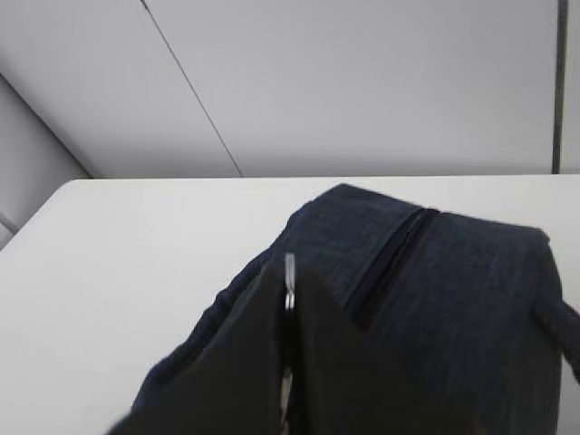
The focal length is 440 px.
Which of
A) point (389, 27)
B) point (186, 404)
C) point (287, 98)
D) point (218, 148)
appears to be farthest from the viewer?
point (218, 148)

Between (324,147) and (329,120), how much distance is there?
4.3cm

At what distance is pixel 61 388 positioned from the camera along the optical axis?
1.499 feet

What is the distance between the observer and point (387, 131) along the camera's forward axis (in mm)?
478

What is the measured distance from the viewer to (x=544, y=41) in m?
0.346

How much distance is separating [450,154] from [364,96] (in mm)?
109

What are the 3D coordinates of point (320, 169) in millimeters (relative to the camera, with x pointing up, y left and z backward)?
(40, -36, -567)

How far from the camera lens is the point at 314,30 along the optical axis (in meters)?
0.421

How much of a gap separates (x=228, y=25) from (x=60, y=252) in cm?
40.1

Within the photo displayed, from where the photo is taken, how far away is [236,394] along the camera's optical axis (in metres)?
0.064

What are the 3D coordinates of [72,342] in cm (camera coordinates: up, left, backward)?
(-15.7, 24.3, -49.7)

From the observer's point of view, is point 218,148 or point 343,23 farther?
point 218,148

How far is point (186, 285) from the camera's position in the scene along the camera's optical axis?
0.495 meters

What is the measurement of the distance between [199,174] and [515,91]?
453 mm

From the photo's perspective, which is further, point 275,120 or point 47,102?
point 47,102

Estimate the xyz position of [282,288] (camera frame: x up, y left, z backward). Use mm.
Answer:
(-20, 2, -100)

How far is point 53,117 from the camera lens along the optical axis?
0.733 m

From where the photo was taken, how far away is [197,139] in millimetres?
622

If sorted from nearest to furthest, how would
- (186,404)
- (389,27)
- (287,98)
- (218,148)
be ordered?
(186,404), (389,27), (287,98), (218,148)

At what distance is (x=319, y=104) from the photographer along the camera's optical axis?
19.15 inches

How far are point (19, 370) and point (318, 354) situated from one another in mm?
547

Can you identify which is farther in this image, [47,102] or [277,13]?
[47,102]

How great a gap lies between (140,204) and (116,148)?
0.148m
